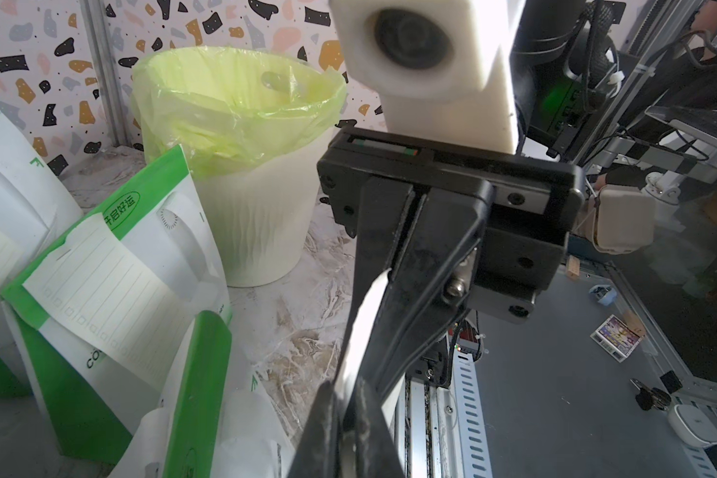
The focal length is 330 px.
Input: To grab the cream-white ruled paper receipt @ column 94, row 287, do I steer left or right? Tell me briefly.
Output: Confirmed: left.
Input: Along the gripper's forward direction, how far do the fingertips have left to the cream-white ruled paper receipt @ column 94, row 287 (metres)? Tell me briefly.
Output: Approximately 0.130 m.
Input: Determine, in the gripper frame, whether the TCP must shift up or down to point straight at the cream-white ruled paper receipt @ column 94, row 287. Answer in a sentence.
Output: The gripper should go down.
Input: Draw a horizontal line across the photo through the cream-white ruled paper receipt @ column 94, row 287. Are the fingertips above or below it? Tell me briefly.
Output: The fingertips appear below the cream-white ruled paper receipt @ column 94, row 287 in the photo.
